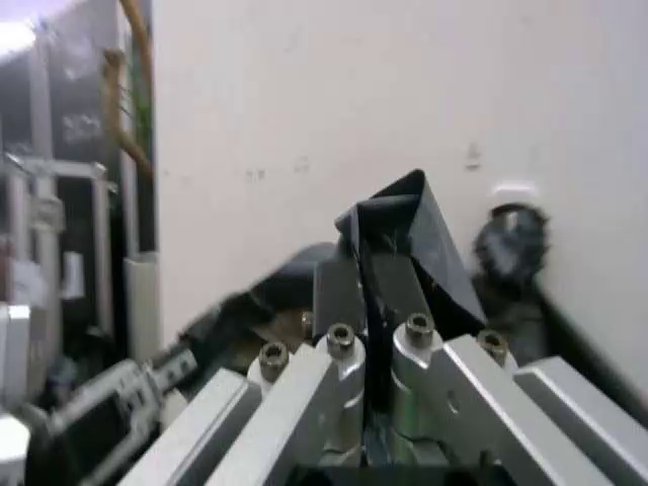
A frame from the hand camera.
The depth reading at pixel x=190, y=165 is 742 millimeters.
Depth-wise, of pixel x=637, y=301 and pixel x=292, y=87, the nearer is pixel x=637, y=301.
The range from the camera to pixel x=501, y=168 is 437 millimeters.
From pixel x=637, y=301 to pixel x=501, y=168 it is 185 millimeters.
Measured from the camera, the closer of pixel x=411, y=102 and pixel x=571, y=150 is pixel x=571, y=150.
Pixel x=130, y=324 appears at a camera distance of 1143 millimeters.
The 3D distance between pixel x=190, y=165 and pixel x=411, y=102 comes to 496 millimeters.
